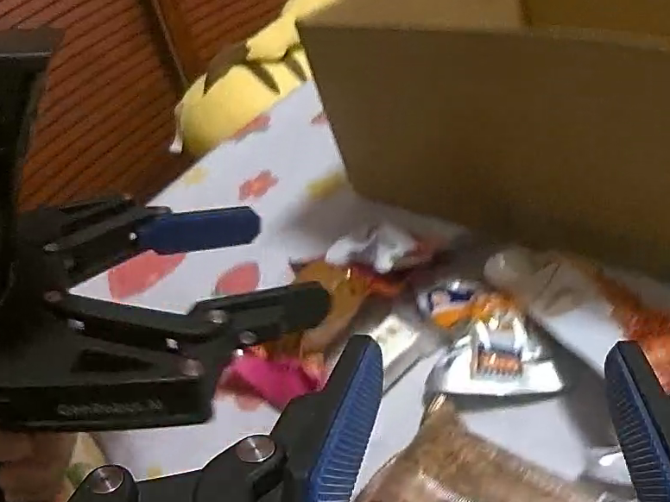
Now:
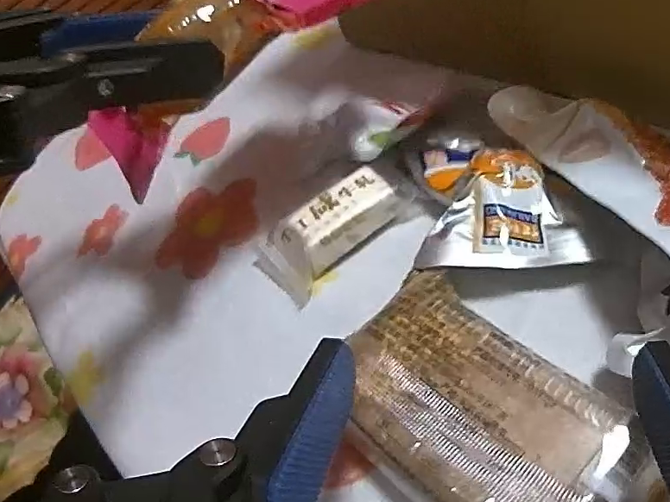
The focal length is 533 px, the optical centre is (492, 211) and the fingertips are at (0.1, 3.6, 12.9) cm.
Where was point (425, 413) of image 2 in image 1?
out of view
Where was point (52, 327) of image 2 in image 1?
[119, 453]
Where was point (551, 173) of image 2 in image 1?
[532, 319]
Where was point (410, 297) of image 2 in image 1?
[433, 429]
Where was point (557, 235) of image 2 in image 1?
[534, 367]
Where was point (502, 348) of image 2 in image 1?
[505, 460]
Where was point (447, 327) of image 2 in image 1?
[464, 450]
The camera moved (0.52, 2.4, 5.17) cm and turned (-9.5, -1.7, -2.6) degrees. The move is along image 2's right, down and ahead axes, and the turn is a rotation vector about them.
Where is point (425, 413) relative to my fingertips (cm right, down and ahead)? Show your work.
Match in image 1: out of view, so can't triangulate
Depth by eye ≈ 11.9 cm
Right of the camera ≈ -1.6 cm
Down from the camera ≈ 4.8 cm
From the fingertips = (right, down, depth) - fingertips = (-1.6, 4.8, 11.9) - (0.1, 3.6, 12.9) = (-1.7, 1.2, -1.0) cm
Would the fingertips close on that exact spot? yes
